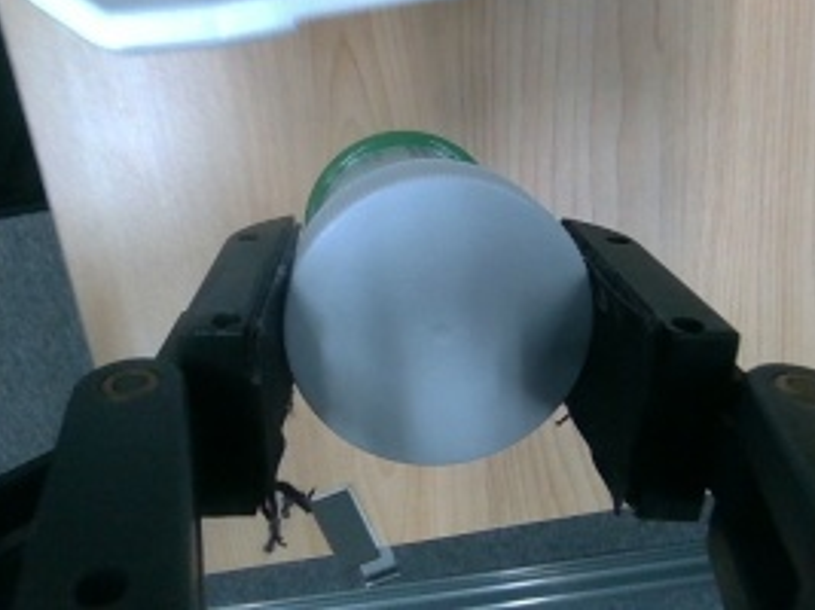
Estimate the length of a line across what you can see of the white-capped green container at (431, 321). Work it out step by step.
Actual size ≈ 3.9 cm
Opposite edges: (294, 276), (591, 330)
Size in pixels = √((591 − 294)² + (330 − 276)²) = 302 px
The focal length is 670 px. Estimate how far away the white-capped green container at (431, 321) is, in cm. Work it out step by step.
Distance from the camera = focal length × actual size / size in pixels = 670 × 3.9 / 302 = 8.7 cm
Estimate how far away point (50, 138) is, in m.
0.262
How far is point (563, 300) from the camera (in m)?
0.084
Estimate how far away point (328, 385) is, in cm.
8.7
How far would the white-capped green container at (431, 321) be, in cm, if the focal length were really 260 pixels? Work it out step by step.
Distance from the camera = focal length × actual size / size in pixels = 260 × 3.9 / 302 = 3.4 cm
